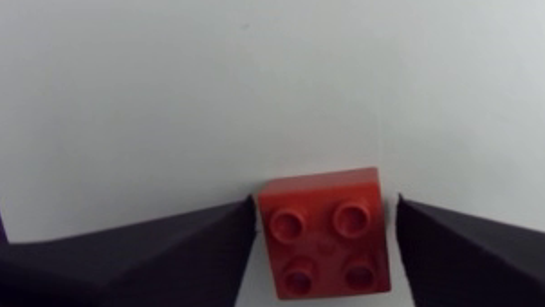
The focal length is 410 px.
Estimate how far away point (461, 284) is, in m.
0.066
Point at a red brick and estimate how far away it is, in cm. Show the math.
Pixel: (327, 241)
Opposite edges: (265, 244), (384, 229)
Apparent size = √((384 - 265)² + (244 - 229)²) = 120 px
Physical size ≈ 3.0 cm
Distance from the camera = focal length × physical size / apparent size = 410 × 3.0 / 120 = 10.2 cm
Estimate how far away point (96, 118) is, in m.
0.127
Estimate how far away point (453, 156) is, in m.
0.115
